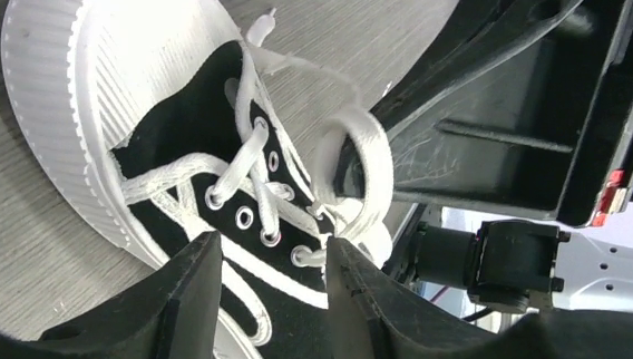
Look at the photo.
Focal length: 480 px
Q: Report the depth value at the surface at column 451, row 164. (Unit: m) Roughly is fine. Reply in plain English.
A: The range from the camera to the surface at column 451, row 164 is 0.15 meters.
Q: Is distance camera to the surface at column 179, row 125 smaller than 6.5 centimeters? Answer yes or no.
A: no
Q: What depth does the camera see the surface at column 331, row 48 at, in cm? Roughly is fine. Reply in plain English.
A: Relative to the camera, the surface at column 331, row 48 sits at a depth of 34 centimeters.
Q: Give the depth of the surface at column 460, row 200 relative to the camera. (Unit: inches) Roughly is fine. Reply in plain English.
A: The surface at column 460, row 200 is at a depth of 6 inches.
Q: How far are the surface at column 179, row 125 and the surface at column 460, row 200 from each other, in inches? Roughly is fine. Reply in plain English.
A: Measured in 3D, the distance from the surface at column 179, row 125 to the surface at column 460, row 200 is 4 inches.
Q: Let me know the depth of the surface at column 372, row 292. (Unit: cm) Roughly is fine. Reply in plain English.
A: The surface at column 372, row 292 has a depth from the camera of 10 centimeters.
